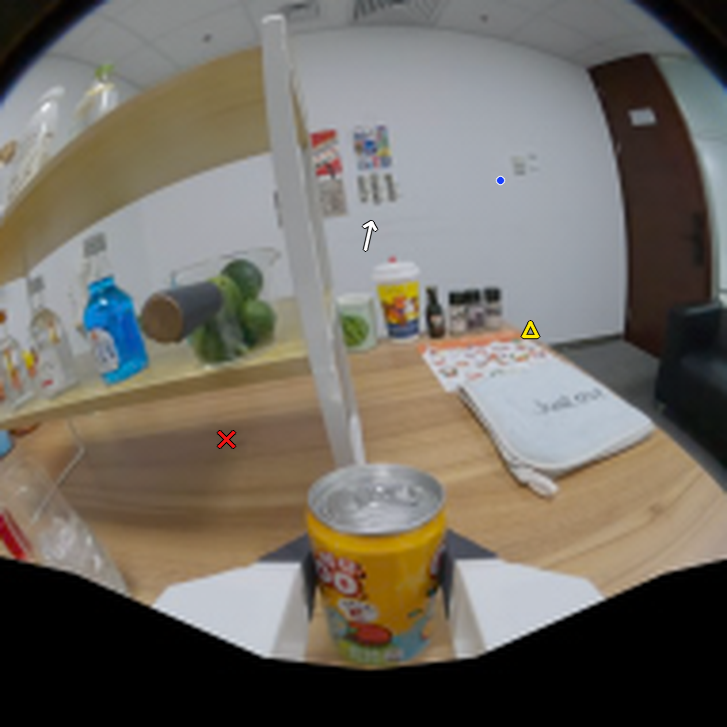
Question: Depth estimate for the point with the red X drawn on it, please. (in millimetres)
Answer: 396 mm

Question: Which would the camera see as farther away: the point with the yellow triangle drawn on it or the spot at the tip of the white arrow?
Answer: The point with the yellow triangle drawn on it

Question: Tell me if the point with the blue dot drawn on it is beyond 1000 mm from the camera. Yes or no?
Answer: Yes

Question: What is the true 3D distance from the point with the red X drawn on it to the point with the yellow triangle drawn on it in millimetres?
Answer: 2247 mm

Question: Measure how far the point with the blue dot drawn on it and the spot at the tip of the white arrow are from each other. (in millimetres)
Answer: 900 mm

